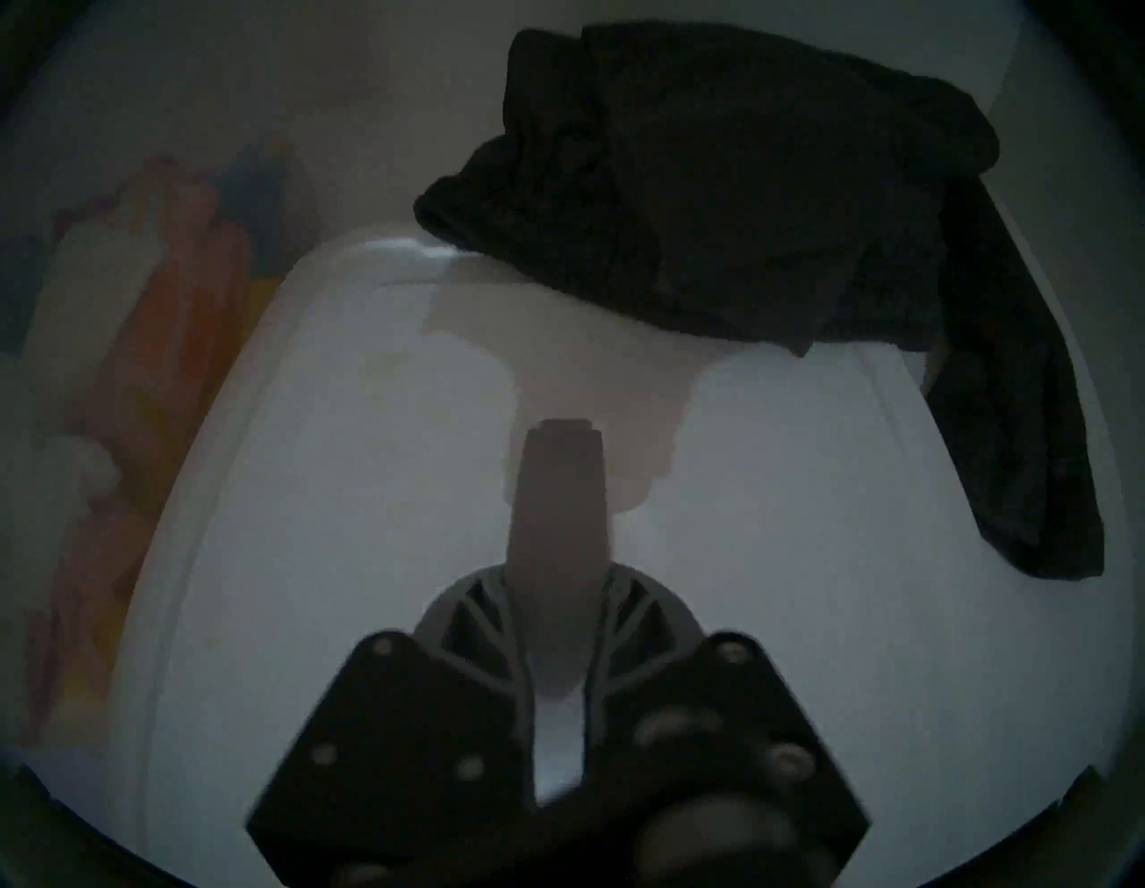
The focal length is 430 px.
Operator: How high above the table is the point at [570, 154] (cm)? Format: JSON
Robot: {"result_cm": 4.9}
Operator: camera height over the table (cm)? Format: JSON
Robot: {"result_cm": 16.6}
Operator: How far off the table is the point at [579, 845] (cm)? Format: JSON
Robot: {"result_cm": 10.9}
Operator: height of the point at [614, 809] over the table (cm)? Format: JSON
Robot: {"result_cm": 10.6}
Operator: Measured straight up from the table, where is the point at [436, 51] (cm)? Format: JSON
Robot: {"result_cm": 3.1}
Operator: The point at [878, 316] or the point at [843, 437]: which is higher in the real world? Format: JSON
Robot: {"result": "point at [878, 316]"}
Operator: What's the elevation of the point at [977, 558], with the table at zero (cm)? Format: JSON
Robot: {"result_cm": 0.0}
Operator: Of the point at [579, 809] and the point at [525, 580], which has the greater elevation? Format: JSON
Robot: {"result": "point at [579, 809]"}
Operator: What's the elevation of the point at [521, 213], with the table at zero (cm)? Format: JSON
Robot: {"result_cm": 2.0}
